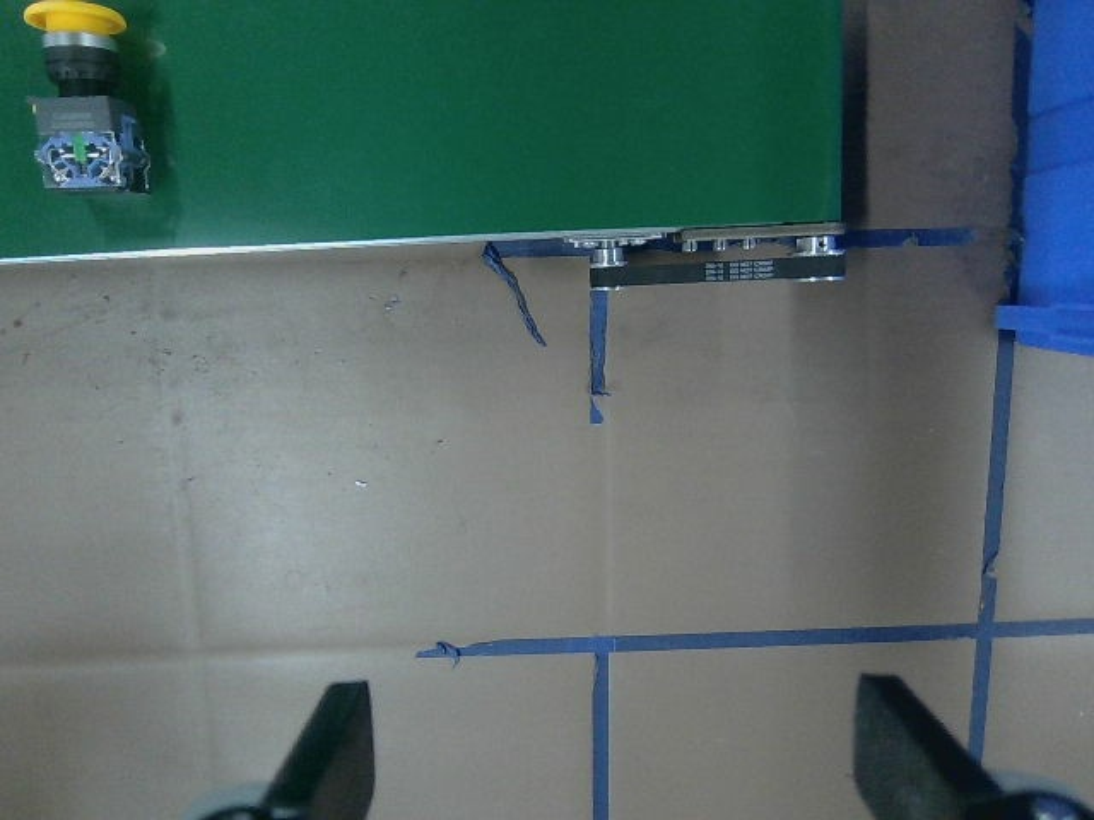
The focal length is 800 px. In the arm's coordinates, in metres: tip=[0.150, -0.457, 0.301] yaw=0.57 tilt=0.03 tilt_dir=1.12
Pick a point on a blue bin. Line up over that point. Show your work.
Blue bin: pixel (1050, 316)
Spot straight below the gripper: (559, 458)
Error right in the image ≈ 0.253 m
Error up in the image ≈ 0.076 m
Image right, in the arm's axes = (cos(yaw), sin(yaw)) = (cos(0.57), sin(0.57)) = (0.842, 0.540)
Image up, in the arm's axes = (-sin(yaw), cos(yaw)) = (-0.540, 0.842)
Move = error right × image right + error up × image up = 0.253 × (0.842, 0.540) + 0.076 × (-0.540, 0.842) = (0.172, 0.201) m
Target = tip + move = (0.150, -0.457) + (0.172, 0.201) = (0.322, -0.256) m
Length of the move = √(0.172² + 0.201²) = 0.265 m
Already lined up (within 0.02 m)? 0.265 ≥ 0.02, so no
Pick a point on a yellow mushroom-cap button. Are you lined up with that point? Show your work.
Yellow mushroom-cap button: pixel (99, 24)
Spot straight below the gripper: (559, 458)
Error right in the image ≈ -0.203 m
Error up in the image ≈ 0.215 m
Image right, in the arm's axes = (cos(yaw), sin(yaw)) = (cos(0.57), sin(0.57)) = (0.842, 0.540)
Image up, in the arm's axes = (-sin(yaw), cos(yaw)) = (-0.540, 0.842)
Move = error right × image right + error up × image up = -0.203 × (0.842, 0.540) + 0.215 × (-0.540, 0.842) = (-0.287, 0.071) m
Target = tip + move = (0.150, -0.457) + (-0.287, 0.071) = (-0.137, -0.386) m
Length of the move = √((-0.287)² + 0.071²) = 0.296 m
Lined up (within 0.02 m)? 0.296 ≥ 0.02, so no
